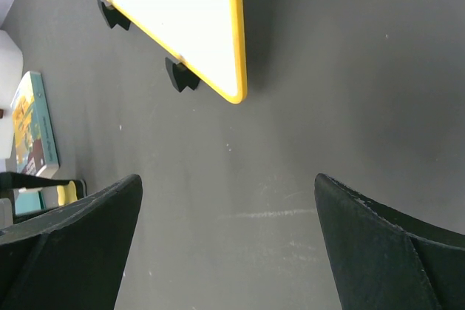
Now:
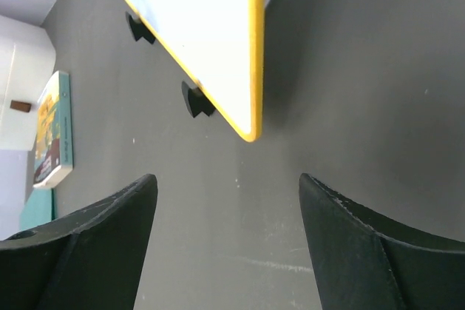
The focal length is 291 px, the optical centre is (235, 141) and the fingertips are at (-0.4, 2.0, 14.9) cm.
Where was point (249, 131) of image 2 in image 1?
[235, 94]
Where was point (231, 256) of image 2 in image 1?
[230, 214]
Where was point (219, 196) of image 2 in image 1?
[212, 162]
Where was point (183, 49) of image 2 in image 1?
[164, 25]
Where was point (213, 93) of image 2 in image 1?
[196, 65]
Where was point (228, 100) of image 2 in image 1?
[213, 69]
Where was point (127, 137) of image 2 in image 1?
[113, 125]
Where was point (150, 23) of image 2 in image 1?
[124, 7]
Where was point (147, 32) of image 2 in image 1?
[121, 17]
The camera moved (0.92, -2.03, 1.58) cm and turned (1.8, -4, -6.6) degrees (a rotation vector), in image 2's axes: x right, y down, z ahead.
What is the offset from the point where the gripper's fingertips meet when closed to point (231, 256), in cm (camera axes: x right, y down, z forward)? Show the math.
In image 1: (230, 214)
Lens distortion: small
Without the rotation = (230, 214) rotated by (-1.8, 4, 6.6) degrees = (241, 224)
Disparity in y = 224 − 256 = -32 px
Pixels from centre = 224 − 141 = 83 px
Depth = (focal length × move down − pixels from centre × move ahead) / disparity = (291 × (-2.03) − 83 × 1.58) / (-32) = (-590.73 − 131.14) / (-32) = -721.87 / (-32) = 22.6 cm
Right of the camera = (x − centre x) × depth / focal length = (231 − 235) × 22.6 / 291 = -0.3 cm
Down from the camera = (y − centre y) × depth / focal length = (256 − 141) × 22.6 / 291 = 8.9 cm
Offset = (right, down, depth) − fingertips = (-0.3, 8.9, 22.6) − (-0.4, 2.0, 14.9) = (0.1, 6.9, 7.7) cm
Would closing now pinch that exact spot? no
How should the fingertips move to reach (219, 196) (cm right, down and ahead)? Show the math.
In image 1: (212, 162)
Lens distortion: small
Without the rotation = (212, 162) rotated by (-1.8, 4, 6.6) degrees = (230, 169)
Disparity in y = 169 − 196 = -27 px
Pixels from centre = 169 − 141 = 28 px
Depth = (focal length × move down − pixels from centre × move ahead) / disparity = (291 × (-2.03) − 28 × 1.58) / (-27) = (-590.73 − 44.24) / (-27) = -634.97 / (-27) = 23.5 cm
Right of the camera = (x − centre x) × depth / focal length = (219 − 235) × 23.5 / 291 = -1.3 cm
Down from the camera = (y − centre y) × depth / focal length = (196 − 141) × 23.5 / 291 = 4.4 cm
Offset = (right, down, depth) − fingertips = (-1.3, 4.4, 23.5) − (-0.4, 2.0, 14.9) = (-0.9, 2.4, 8.6) cm
Would closing now pinch that exact spot? no
